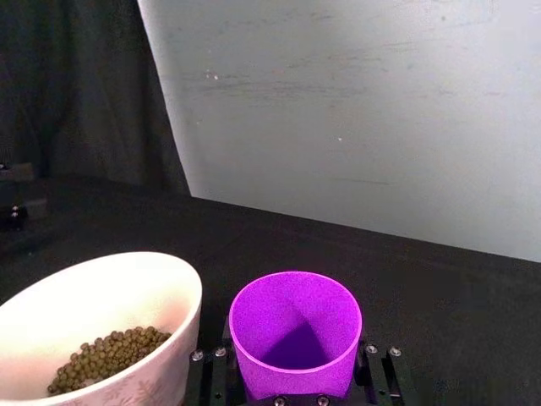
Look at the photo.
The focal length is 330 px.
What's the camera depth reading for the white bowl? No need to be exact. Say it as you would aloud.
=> twenty-three centimetres
